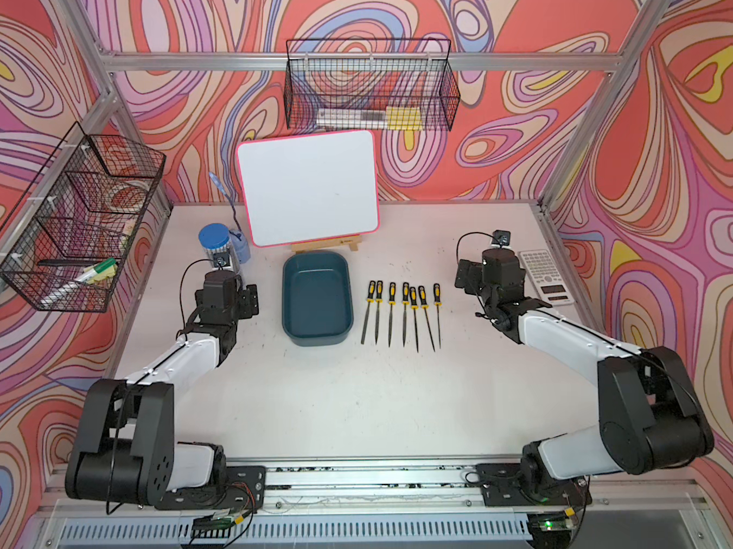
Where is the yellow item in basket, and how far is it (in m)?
(407, 115), 0.924 m
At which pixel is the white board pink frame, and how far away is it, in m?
(314, 187), 1.045 m
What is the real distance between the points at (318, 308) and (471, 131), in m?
0.630
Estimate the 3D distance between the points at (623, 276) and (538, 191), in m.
0.388
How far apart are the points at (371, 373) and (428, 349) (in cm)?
14.5
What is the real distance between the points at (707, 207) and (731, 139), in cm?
12.0
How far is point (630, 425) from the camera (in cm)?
43.7
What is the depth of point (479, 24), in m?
0.879
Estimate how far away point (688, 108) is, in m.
0.754
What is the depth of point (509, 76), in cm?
96.7
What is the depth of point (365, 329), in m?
0.957
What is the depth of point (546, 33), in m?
0.893
